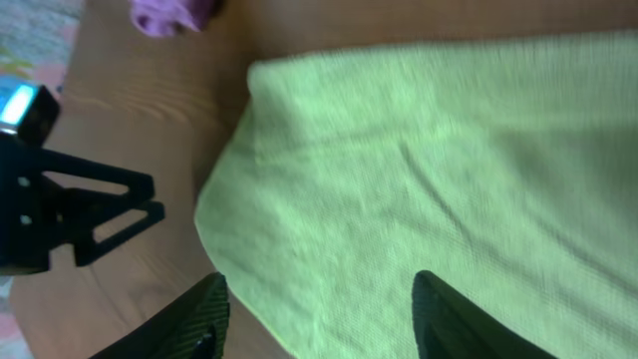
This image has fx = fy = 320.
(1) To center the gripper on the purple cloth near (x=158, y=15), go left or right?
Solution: left
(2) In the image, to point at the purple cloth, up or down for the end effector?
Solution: up
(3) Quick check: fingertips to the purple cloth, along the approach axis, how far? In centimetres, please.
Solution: 34.7
